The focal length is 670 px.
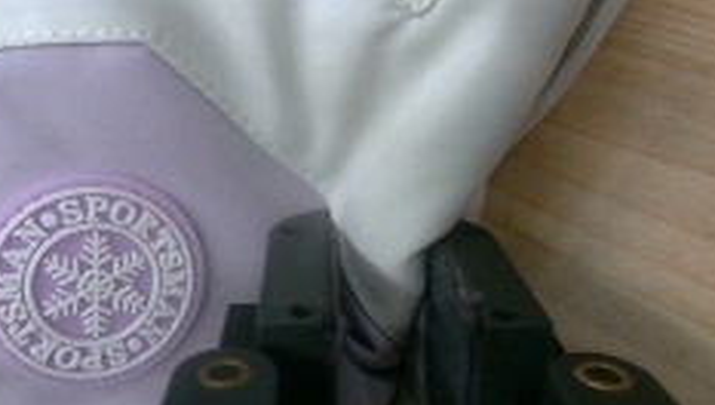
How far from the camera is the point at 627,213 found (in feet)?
0.40

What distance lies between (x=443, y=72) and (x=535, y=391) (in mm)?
43

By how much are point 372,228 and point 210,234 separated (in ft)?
0.08

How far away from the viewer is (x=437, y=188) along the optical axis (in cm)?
9.4

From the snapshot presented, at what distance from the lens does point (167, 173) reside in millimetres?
87

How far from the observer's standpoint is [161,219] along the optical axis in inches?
3.41

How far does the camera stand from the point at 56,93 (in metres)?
0.08

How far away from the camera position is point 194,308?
0.293 feet

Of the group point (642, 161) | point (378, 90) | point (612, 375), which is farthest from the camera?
point (642, 161)

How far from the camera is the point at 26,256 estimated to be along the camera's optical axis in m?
0.08

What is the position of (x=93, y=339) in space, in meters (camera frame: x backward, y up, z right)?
(-0.085, -0.018, -0.035)

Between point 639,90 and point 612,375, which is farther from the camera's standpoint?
point 639,90

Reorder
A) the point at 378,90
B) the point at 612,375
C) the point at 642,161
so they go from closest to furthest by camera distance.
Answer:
the point at 612,375 < the point at 378,90 < the point at 642,161

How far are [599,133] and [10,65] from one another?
101 mm

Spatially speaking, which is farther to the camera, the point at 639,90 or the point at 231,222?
the point at 639,90

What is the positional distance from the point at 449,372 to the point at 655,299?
0.169 feet

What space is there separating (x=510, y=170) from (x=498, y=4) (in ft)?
0.16

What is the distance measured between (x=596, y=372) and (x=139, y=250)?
0.188 feet

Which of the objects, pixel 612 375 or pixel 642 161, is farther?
pixel 642 161

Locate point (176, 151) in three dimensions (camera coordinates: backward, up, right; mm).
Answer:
(-88, 7, -24)

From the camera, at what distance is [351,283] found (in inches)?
3.85

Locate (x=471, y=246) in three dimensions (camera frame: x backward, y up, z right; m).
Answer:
(-0.093, -0.006, 0.015)

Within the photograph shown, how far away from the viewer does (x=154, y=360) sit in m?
0.09
